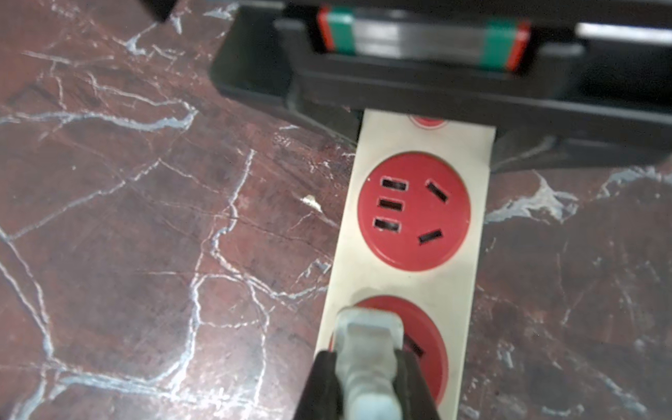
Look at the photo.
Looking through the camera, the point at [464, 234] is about 110 millimeters away.
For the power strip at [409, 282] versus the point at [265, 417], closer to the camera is the power strip at [409, 282].
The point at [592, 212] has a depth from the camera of 138 millimeters.
